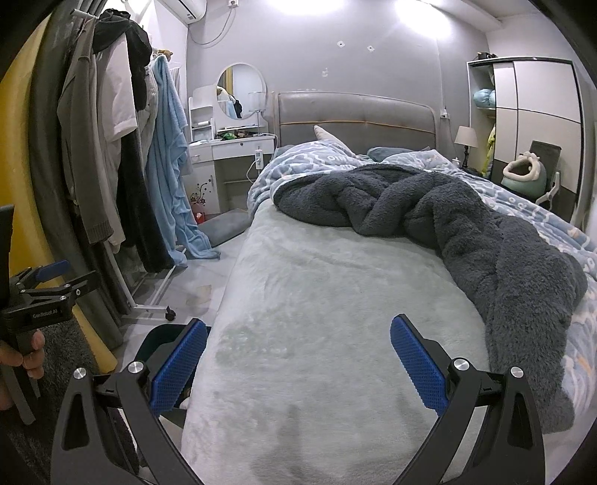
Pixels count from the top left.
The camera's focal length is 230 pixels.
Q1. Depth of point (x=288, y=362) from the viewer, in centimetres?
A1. 23.4 centimetres.

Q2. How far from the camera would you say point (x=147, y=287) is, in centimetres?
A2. 105.8 centimetres.

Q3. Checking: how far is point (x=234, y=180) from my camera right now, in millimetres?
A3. 1871 millimetres.

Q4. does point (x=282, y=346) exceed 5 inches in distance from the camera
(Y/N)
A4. Y.

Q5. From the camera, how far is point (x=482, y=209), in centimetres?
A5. 35.5 centimetres.

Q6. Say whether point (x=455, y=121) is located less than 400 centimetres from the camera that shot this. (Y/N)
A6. Y.

